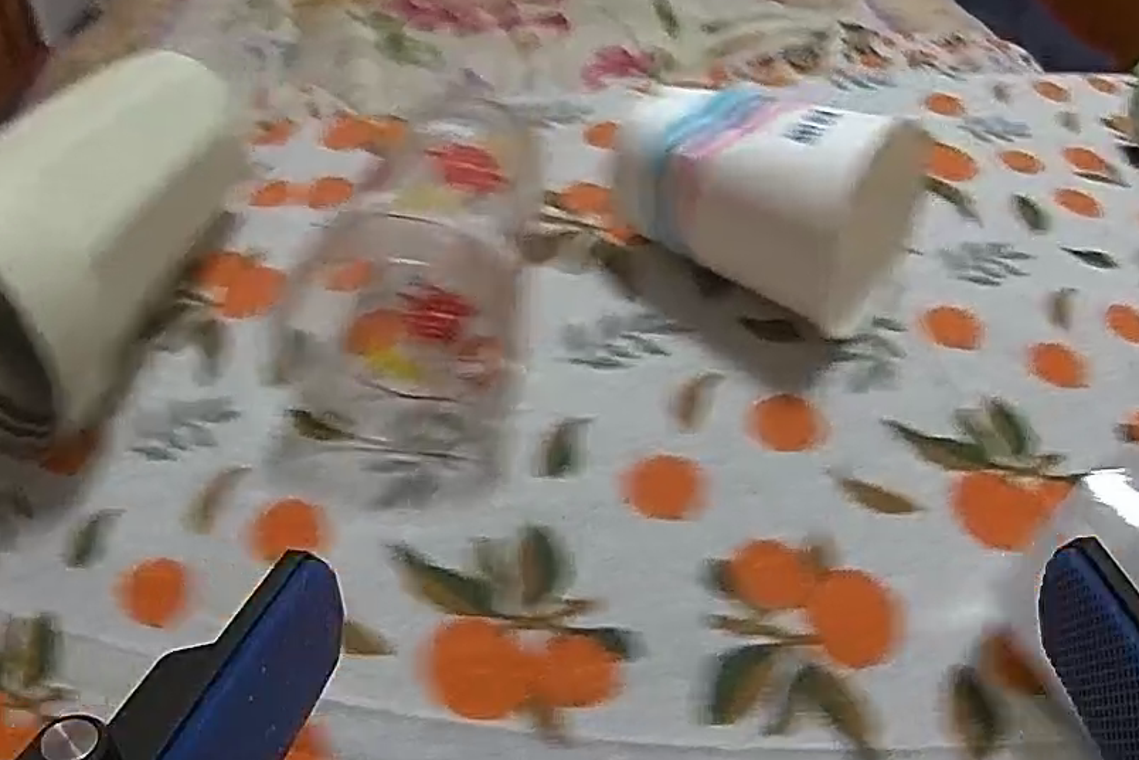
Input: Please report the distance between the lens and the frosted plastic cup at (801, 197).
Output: It's 23.8 centimeters away.
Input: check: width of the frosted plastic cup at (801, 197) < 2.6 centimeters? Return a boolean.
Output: False
